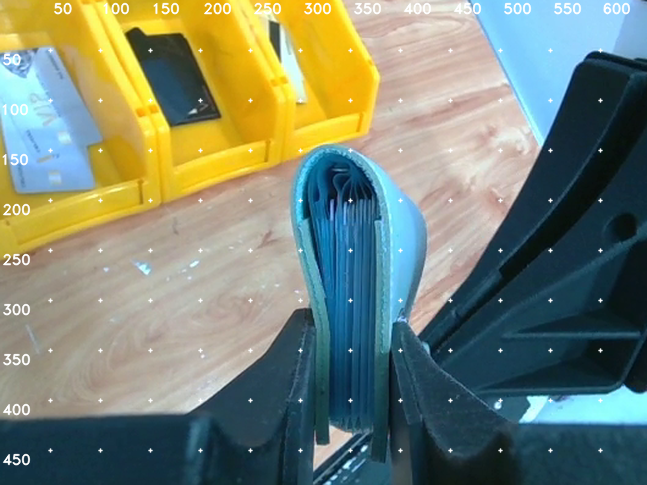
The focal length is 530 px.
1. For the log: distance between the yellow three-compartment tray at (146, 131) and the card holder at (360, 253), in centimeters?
About 30.6 cm
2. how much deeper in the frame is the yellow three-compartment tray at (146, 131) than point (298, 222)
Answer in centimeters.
About 26.3 cm
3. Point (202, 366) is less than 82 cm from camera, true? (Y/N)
Y
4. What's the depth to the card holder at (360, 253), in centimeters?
About 12.0 cm
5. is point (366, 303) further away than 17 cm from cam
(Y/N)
N
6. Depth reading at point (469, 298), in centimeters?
About 15.8 cm
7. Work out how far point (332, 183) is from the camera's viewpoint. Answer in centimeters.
About 12.4 cm
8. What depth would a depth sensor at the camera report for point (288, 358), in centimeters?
About 10.6 cm
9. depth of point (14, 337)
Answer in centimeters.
About 37.7 cm
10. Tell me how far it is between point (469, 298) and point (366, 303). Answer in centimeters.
About 5.2 cm
